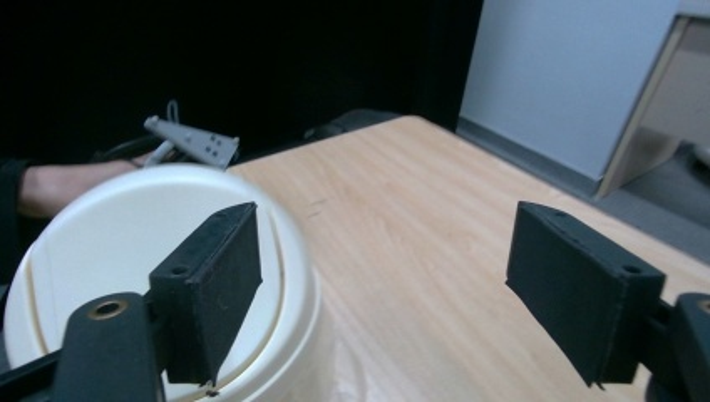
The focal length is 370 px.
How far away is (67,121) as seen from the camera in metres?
1.09

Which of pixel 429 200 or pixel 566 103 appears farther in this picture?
pixel 566 103

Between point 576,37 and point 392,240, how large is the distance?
1305mm

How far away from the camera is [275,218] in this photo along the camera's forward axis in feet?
0.57

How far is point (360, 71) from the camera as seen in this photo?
5.027ft

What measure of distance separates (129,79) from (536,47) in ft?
4.76

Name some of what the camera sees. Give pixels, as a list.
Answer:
- dark sleeve [14,190]

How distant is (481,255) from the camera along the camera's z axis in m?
0.39

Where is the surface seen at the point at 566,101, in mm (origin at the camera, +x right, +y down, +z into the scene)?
(815, -381, 1387)

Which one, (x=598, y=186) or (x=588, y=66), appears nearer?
(x=588, y=66)

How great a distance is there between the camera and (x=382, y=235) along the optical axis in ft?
1.38

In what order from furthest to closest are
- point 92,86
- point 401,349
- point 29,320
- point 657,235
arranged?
point 657,235 → point 92,86 → point 401,349 → point 29,320

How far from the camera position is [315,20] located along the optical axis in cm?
133.7

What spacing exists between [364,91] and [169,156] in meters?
1.37

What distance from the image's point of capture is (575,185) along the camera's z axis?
4.810ft

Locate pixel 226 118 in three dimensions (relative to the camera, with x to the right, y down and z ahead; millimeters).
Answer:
(-470, -304, 1340)

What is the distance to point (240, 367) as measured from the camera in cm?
14.1

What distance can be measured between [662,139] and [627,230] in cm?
139.2
